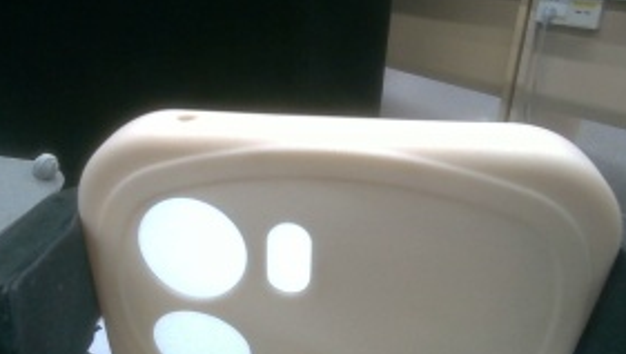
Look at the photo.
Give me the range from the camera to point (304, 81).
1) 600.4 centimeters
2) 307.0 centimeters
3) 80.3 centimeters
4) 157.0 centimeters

4)

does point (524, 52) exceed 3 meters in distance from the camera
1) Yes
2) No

2)

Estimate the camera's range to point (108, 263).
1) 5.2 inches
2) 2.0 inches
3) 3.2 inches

3)

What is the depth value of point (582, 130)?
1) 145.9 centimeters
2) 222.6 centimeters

2)

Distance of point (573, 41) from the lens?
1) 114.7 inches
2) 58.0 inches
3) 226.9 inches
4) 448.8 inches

2)

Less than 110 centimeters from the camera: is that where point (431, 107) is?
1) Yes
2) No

2)

